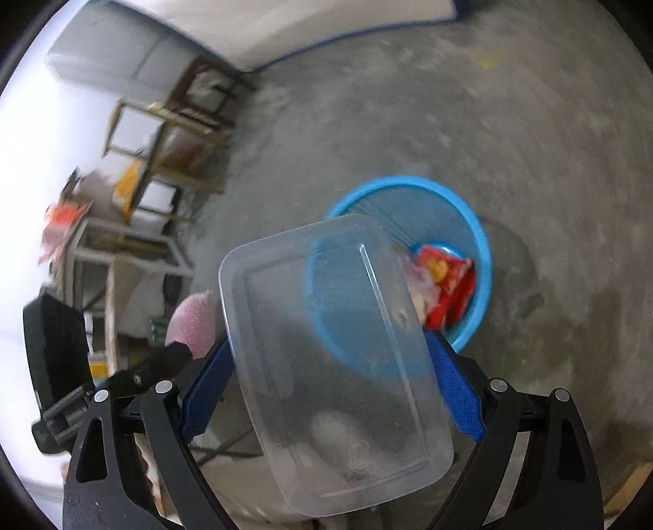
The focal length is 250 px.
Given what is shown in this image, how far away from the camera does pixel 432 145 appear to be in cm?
46.1

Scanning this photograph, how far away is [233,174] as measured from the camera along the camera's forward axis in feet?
3.269

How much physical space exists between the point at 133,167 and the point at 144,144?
21.9 cm

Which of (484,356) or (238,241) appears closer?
(484,356)

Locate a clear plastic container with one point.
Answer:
(334, 358)

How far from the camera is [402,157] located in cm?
50.3

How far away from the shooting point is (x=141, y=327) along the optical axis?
47.27 inches

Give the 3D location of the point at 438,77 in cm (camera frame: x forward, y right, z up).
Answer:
(46.2, 26.0, 48.2)

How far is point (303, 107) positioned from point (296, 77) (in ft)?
0.903

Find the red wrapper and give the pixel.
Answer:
(449, 281)

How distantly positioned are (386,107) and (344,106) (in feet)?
0.515

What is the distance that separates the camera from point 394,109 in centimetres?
53.3

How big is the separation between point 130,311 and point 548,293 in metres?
1.888

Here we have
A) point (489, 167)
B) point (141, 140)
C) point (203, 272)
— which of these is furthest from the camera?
point (141, 140)

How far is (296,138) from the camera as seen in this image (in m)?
0.754

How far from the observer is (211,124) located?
43.61 inches

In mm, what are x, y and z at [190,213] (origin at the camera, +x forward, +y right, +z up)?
(1281, -861, 319)

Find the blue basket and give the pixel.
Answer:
(481, 245)

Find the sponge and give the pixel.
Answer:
(192, 321)

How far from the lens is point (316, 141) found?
685 mm

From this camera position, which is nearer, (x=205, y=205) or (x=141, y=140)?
(x=205, y=205)
